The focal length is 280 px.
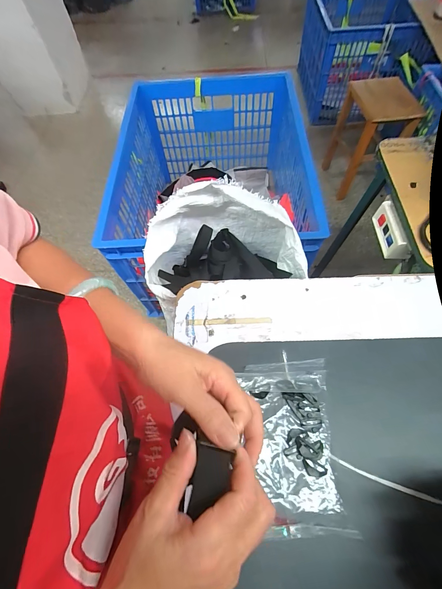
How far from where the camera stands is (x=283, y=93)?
3.560ft

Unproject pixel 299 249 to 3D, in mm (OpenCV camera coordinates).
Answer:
(154, -88, 545)

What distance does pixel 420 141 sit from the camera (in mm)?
603

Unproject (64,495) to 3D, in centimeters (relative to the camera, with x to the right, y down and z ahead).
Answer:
(-9.8, 12.5, 17.3)

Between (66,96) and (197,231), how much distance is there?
1.742m

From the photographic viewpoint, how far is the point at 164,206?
592 millimetres

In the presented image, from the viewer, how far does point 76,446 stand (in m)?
0.184

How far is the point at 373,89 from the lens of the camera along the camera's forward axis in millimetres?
1216

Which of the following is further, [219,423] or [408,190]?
[408,190]

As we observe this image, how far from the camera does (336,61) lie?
5.178ft

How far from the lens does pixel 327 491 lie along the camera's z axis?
326 millimetres

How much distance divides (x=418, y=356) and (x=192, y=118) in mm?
1191

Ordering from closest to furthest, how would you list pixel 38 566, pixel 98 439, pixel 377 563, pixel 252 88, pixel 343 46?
pixel 38 566
pixel 98 439
pixel 377 563
pixel 252 88
pixel 343 46

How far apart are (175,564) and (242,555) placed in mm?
44

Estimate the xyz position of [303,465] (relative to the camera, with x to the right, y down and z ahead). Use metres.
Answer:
(0.101, 0.211, 0.342)

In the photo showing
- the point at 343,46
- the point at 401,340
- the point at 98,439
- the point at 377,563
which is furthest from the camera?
the point at 343,46

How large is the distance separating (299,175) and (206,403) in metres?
1.100

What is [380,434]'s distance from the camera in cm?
36.2

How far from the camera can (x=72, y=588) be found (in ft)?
0.587

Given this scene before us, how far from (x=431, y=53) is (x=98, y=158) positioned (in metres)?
1.970

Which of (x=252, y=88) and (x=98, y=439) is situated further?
(x=252, y=88)

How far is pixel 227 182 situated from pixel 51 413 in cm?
52.0

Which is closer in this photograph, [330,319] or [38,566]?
[38,566]
